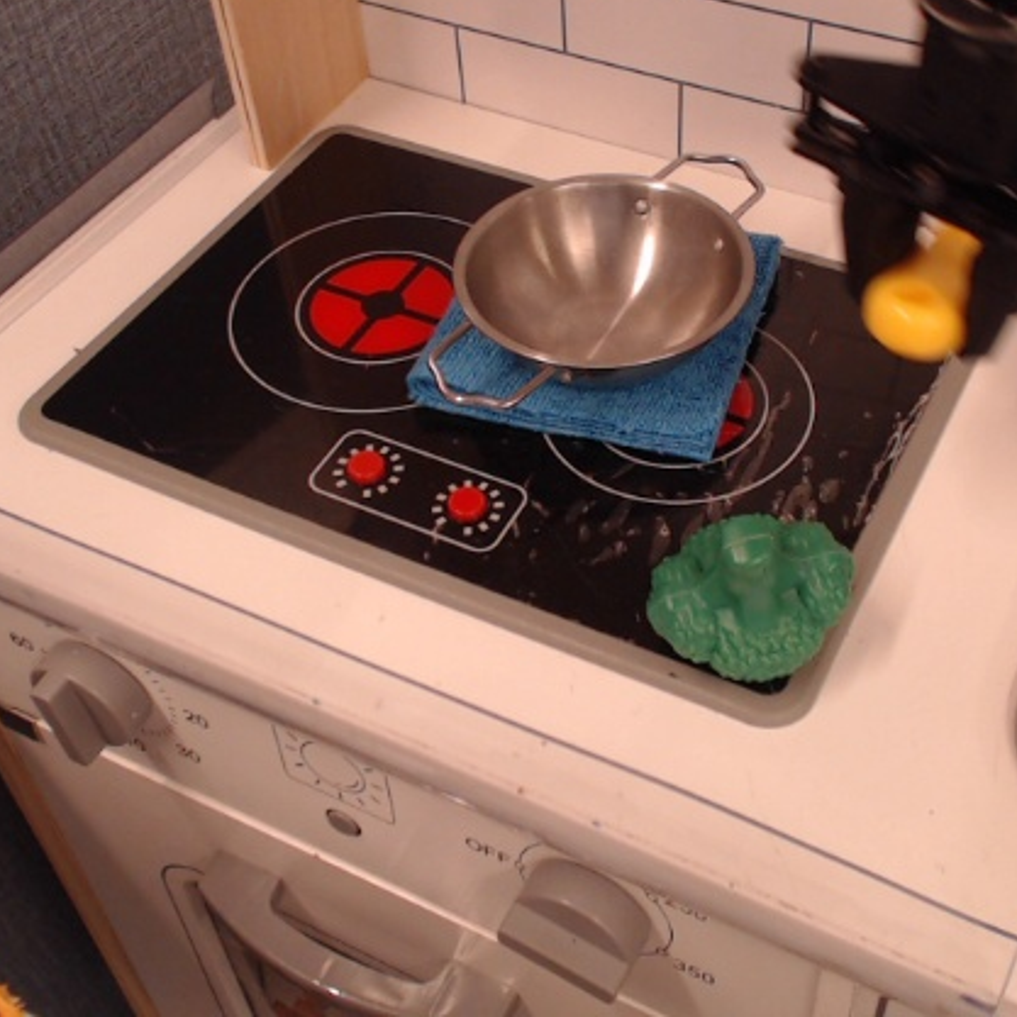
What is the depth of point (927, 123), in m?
0.377
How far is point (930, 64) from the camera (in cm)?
36.4
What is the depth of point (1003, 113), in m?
0.361
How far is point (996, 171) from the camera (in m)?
0.375
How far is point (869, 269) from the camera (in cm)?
42.2
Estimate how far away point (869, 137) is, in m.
0.400
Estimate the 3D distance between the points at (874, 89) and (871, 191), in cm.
2.7
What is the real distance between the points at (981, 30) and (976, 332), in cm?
10.0
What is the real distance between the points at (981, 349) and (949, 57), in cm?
9.1
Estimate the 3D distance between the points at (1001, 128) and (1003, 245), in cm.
3.4
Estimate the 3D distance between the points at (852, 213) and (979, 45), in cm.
7.7
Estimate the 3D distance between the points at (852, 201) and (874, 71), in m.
0.035
